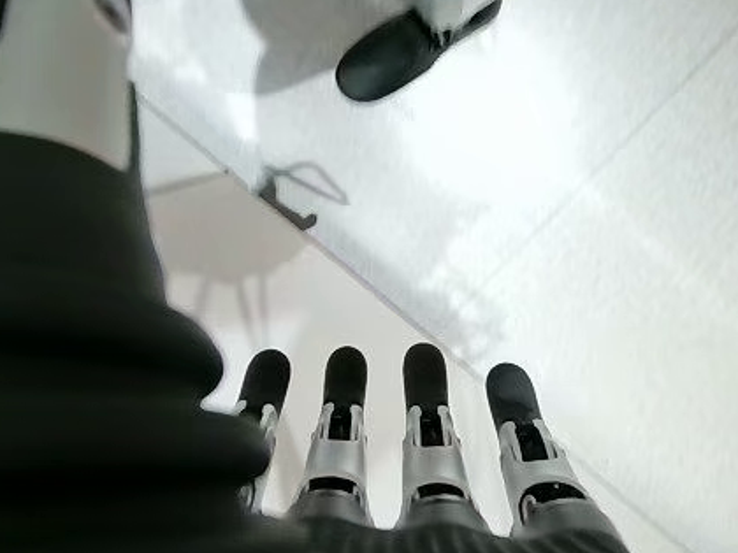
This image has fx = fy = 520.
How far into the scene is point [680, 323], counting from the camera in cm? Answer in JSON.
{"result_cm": 54.9}

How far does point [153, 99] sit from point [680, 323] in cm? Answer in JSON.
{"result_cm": 59.2}

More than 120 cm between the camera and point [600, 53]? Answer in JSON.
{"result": false}

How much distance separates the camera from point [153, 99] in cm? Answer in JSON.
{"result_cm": 53.7}

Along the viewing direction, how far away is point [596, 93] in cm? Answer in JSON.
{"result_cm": 50.3}

